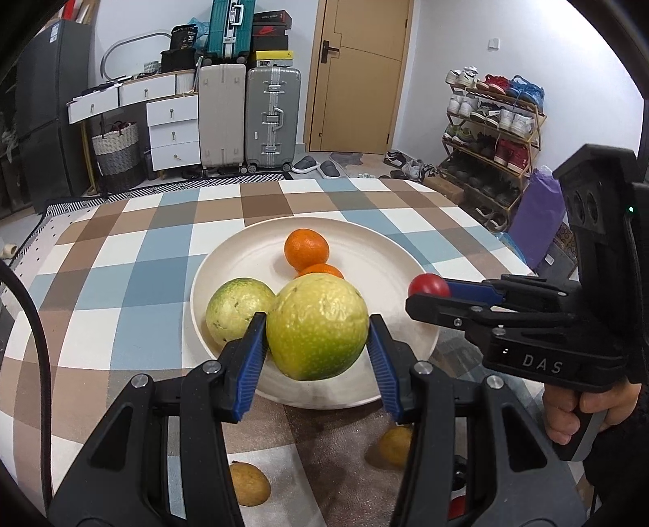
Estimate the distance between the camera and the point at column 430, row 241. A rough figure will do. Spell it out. Thirty-six centimetres.
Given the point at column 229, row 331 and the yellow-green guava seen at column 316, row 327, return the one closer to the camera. The yellow-green guava seen at column 316, row 327.
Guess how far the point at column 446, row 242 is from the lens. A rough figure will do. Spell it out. Thirty-seven centimetres.
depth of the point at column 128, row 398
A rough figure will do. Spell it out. Five centimetres.
